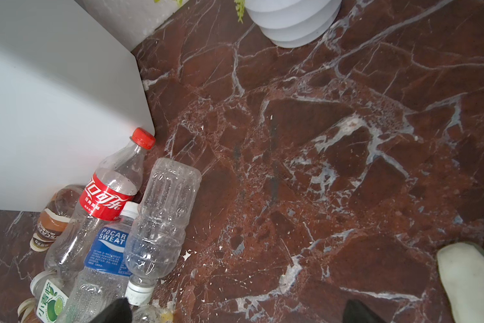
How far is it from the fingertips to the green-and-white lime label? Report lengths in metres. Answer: Approx. 0.37 m.
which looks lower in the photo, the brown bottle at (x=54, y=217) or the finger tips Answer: The finger tips.
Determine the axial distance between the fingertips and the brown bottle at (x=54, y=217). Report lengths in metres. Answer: Approx. 0.22 m.
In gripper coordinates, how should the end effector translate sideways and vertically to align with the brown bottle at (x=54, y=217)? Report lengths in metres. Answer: 0.27 m left and 0.10 m down.
